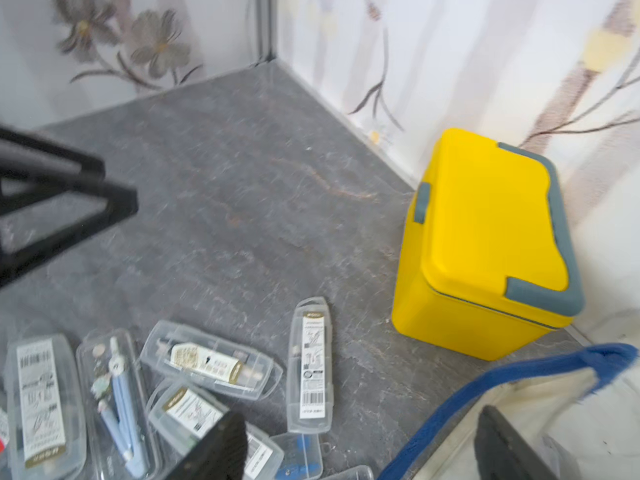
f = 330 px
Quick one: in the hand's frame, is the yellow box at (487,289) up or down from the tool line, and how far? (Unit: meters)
down: 0.084 meters
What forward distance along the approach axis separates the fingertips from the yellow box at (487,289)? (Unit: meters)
approx. 0.194 meters
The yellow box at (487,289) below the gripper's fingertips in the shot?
no
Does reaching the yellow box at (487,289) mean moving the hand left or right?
right
